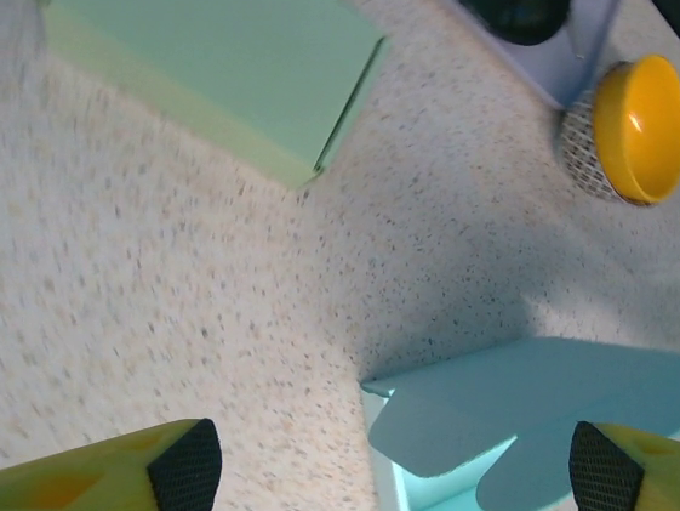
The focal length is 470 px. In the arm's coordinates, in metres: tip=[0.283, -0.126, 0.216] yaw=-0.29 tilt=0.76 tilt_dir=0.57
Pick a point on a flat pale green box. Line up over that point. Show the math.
Flat pale green box: at (220, 67)
Where the gripper would land: (208, 355)
Offset right in the image ≈ -0.006 m (as if seen from straight overhead; perspective puts the point's pixel right of the landing spot)
Offset up in the image ≈ 0.150 m
Image right, in the arm's axes = (cos(yaw), sin(yaw)) = (cos(-0.29), sin(-0.29)) = (0.958, -0.286)
Image up, in the arm's axes = (-sin(yaw), cos(yaw)) = (0.286, 0.958)
Move = offset right × image right + offset up × image up = -0.006 × (0.958, -0.286) + 0.150 × (0.286, 0.958) = (0.037, 0.145) m
Target = tip + move = (0.283, -0.126) + (0.037, 0.145) = (0.320, 0.019) m
Distance to move = √(0.037² + 0.145²) = 0.150 m
Lined up already (within 0.02 m)? 0.150 ≥ 0.02, so no
